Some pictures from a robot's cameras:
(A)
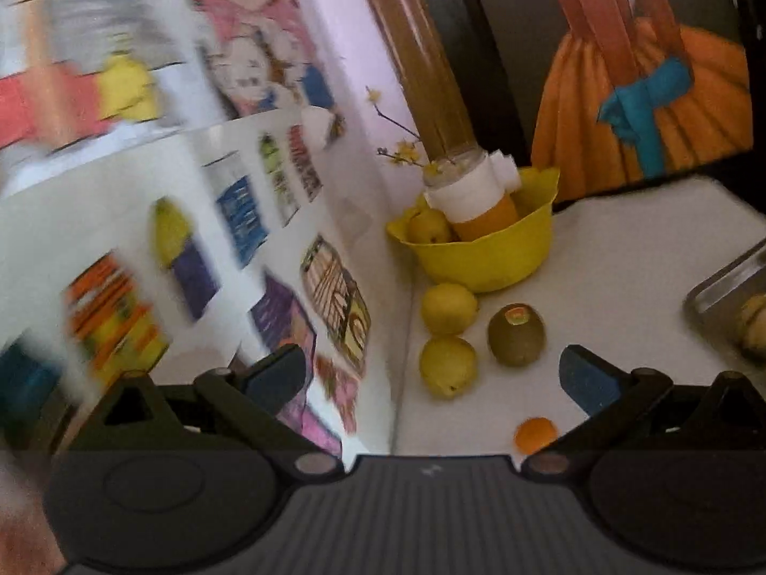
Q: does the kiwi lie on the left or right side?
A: Right
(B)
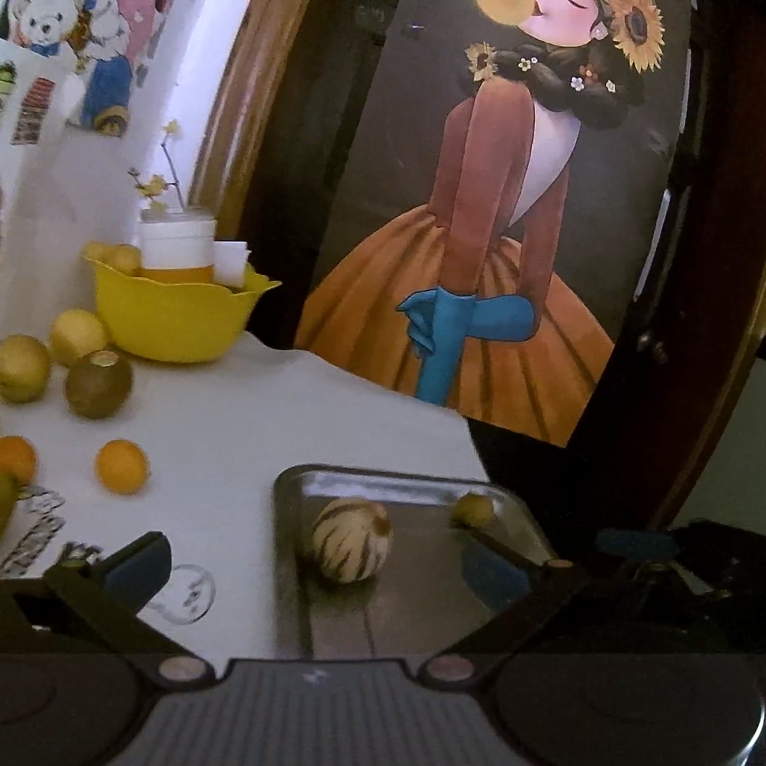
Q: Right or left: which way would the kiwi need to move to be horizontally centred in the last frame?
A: Right
